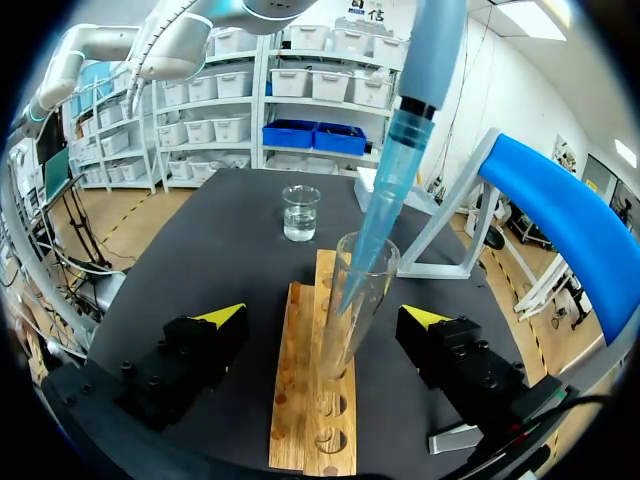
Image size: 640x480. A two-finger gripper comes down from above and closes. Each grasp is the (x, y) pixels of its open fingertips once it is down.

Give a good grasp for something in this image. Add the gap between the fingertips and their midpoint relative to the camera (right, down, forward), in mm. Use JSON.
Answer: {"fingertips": [[276, 208], [324, 211]], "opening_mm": 84, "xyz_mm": [-42, -42, 367]}

